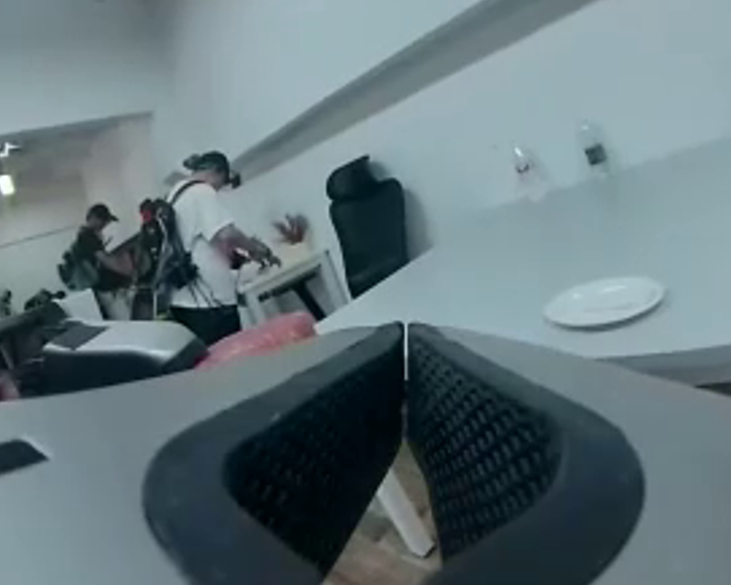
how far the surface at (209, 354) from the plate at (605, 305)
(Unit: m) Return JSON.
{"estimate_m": 0.53}

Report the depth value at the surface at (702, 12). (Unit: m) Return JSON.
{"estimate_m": 0.73}

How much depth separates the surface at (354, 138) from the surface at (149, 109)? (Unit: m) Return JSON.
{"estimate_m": 0.83}

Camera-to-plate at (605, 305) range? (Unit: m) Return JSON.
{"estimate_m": 0.52}

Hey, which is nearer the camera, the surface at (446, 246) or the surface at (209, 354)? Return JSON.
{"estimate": "surface at (209, 354)"}

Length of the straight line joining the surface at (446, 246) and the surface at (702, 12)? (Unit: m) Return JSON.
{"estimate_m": 1.07}

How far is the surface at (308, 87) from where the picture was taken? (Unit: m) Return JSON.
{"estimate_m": 1.73}

